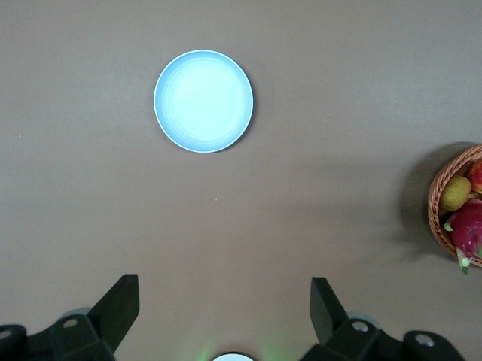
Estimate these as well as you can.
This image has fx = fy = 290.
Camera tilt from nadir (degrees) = 11 degrees
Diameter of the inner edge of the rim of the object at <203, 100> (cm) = 18.5 cm
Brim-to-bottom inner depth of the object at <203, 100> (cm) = 1.5 cm
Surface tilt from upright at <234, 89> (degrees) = 79 degrees
